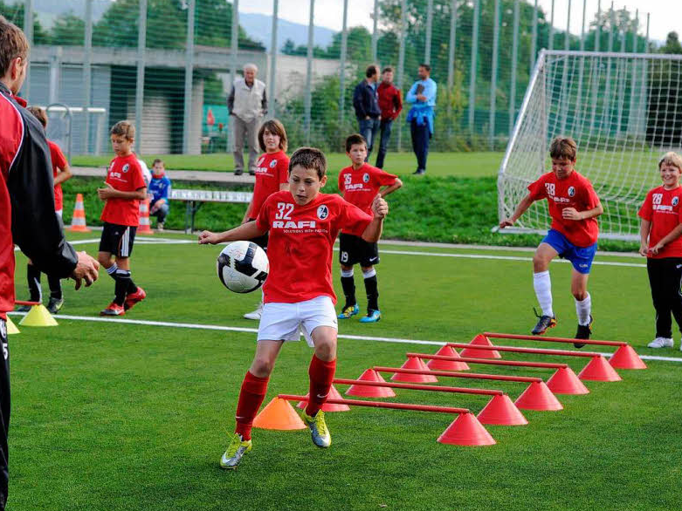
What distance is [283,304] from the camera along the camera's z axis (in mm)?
6473

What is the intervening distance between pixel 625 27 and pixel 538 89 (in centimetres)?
3610

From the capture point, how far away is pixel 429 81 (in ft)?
85.2

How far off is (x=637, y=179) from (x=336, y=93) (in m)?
10.9

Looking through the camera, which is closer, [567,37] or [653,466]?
[653,466]

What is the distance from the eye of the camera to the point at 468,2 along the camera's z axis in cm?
3887

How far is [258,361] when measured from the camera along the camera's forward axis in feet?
20.7

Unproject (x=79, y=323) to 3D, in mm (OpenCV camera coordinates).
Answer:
(-2631, 680, 11239)

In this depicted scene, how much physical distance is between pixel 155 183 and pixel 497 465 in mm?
16263

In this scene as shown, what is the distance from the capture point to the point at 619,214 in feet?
68.7

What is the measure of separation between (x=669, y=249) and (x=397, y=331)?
8.95ft

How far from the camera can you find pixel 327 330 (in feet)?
21.1

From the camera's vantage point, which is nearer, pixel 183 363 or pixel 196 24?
pixel 183 363

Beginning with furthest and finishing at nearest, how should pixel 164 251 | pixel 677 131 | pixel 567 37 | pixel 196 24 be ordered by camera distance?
pixel 567 37 > pixel 196 24 > pixel 677 131 > pixel 164 251

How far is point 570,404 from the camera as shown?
7984mm

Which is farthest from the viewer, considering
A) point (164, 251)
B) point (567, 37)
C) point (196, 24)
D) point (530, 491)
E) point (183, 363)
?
point (567, 37)

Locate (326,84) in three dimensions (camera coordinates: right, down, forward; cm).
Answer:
(-42, -481, 3160)

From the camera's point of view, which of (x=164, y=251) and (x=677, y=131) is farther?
(x=677, y=131)

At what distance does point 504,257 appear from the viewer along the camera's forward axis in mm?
18496

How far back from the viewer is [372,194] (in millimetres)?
12222

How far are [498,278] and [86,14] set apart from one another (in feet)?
49.4

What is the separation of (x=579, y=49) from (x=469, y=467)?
154 feet

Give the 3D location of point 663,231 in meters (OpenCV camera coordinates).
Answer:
(3.04, -0.23, 10.64)
